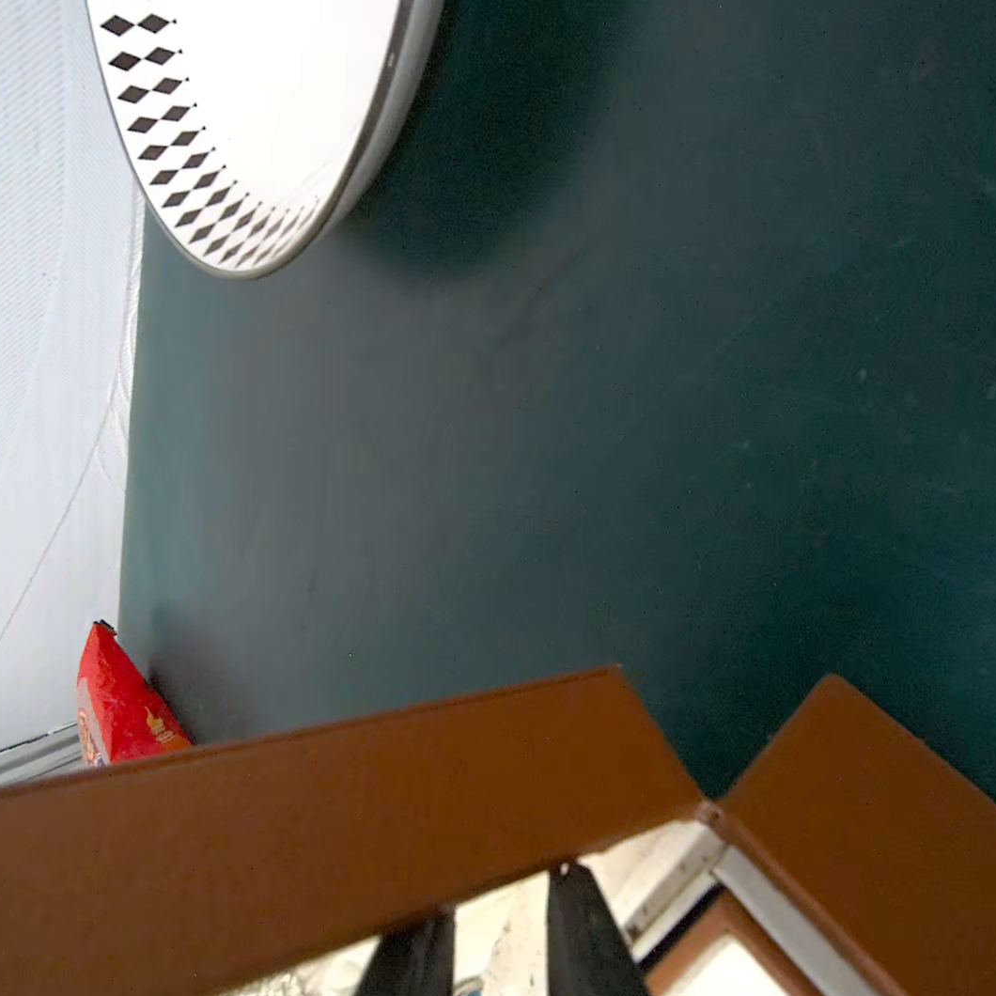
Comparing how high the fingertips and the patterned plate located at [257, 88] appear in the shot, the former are lower.
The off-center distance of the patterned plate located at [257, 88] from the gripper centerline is 93mm to the left.
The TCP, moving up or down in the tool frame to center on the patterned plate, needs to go 125mm up.
